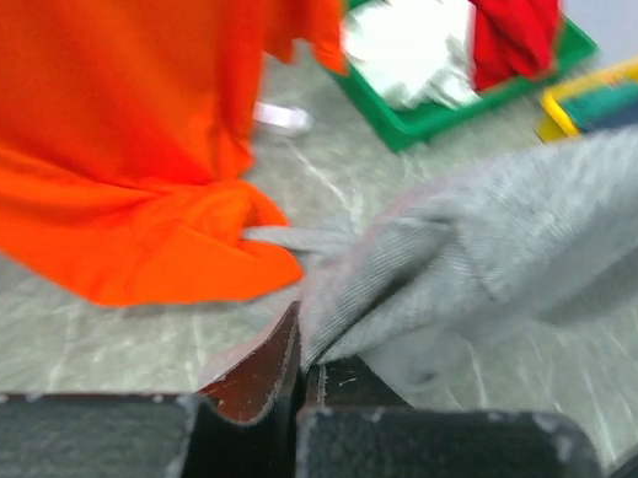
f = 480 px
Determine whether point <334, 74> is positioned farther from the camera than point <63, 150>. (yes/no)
yes

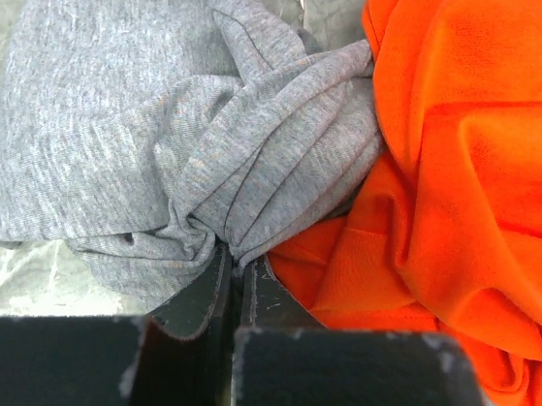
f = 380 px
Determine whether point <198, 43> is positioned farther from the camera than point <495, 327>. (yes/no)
yes

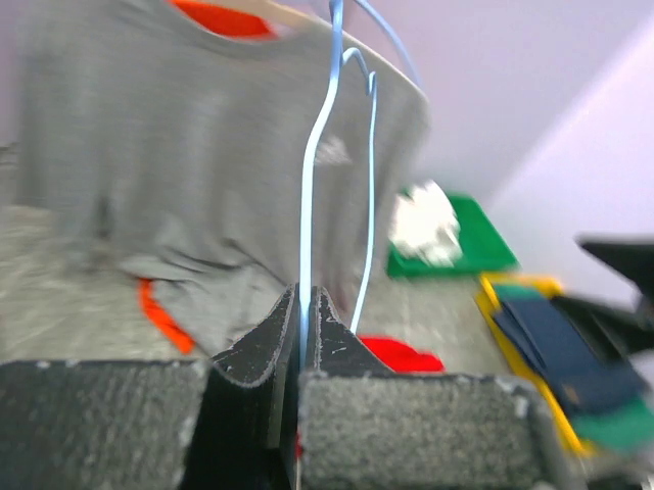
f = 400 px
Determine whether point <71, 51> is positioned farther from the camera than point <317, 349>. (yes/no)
yes

